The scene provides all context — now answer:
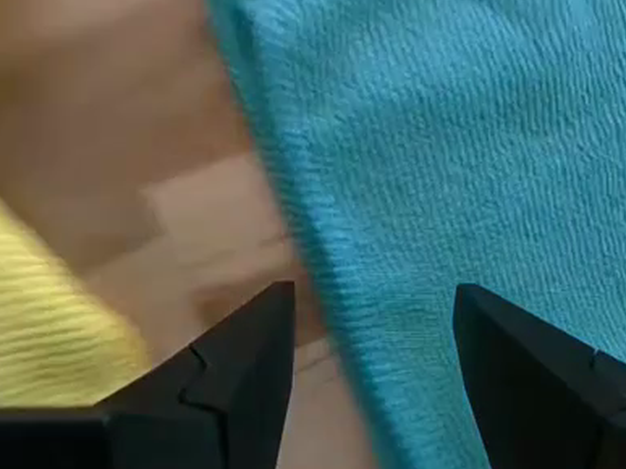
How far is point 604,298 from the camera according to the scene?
134 millimetres

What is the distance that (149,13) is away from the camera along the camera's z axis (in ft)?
0.34

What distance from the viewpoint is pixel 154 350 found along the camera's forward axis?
0.11 meters

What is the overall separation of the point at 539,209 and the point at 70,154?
10.6 centimetres

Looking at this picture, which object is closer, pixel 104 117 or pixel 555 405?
pixel 555 405

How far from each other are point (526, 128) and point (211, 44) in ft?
0.25

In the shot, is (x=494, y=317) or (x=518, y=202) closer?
(x=494, y=317)

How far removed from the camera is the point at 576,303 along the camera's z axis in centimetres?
13.3

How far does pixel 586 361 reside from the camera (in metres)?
0.07

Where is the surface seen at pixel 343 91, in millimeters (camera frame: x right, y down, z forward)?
(7, -31, 111)

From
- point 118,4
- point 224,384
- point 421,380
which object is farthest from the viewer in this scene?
point 421,380

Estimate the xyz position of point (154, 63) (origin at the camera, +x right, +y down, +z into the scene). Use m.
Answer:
(-0.031, -0.034, 0.103)

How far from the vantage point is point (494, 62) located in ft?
0.39

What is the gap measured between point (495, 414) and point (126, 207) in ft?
0.26

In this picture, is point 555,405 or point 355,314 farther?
point 355,314

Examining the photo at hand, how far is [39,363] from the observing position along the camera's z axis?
0.09m

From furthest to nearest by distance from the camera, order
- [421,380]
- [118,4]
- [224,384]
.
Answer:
[421,380] → [118,4] → [224,384]

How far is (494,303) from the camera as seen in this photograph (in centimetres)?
9.1

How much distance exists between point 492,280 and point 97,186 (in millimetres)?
91

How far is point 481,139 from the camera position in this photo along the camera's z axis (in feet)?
0.40

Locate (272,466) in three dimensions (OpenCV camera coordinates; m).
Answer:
(-0.006, 0.038, 0.087)

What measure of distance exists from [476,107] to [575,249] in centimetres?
4.6

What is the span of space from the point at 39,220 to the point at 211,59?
46 mm
